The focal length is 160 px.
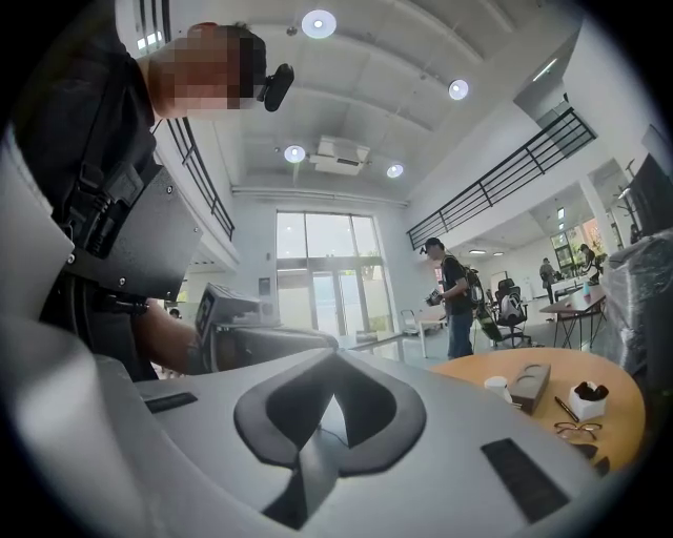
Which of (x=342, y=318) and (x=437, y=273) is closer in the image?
(x=342, y=318)

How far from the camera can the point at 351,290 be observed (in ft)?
21.278

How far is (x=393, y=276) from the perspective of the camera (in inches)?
267.78

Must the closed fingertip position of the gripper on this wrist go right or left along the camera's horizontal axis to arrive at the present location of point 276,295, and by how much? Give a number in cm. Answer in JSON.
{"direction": "left", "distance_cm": 201.9}

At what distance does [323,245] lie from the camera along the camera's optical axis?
6595 millimetres

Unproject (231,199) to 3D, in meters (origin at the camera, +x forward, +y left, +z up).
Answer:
(5.212, 3.993, 2.685)

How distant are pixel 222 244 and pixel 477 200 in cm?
811.6

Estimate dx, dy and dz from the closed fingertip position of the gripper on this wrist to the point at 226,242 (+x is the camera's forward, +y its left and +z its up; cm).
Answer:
(373.2, 297.9, 77.7)

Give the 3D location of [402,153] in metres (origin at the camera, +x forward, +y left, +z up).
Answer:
(5.890, -2.992, 5.138)

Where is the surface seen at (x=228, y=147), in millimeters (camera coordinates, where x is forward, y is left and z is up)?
(3683, 3332, 3787)

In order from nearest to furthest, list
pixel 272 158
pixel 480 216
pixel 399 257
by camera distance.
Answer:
pixel 480 216, pixel 272 158, pixel 399 257

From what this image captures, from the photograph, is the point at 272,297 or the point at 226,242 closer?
the point at 226,242

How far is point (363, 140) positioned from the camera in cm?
528.5

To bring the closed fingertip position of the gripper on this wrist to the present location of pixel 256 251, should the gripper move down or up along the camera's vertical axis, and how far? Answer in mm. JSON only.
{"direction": "up", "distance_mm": 662}

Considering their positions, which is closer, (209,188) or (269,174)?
(209,188)

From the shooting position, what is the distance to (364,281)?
6770 millimetres

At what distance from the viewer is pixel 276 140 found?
4.726m

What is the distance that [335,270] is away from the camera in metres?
6.485

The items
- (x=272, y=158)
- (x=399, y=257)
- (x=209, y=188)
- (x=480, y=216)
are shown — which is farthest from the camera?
(x=399, y=257)

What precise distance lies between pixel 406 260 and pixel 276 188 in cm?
656.8

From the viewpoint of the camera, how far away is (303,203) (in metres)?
6.521

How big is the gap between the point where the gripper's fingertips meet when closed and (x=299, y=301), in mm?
5918

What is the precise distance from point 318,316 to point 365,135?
7.320 metres

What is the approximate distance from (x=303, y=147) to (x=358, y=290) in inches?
244.61

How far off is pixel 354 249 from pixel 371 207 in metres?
2.442

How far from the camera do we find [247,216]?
5574 mm

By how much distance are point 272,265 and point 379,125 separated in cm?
664.7
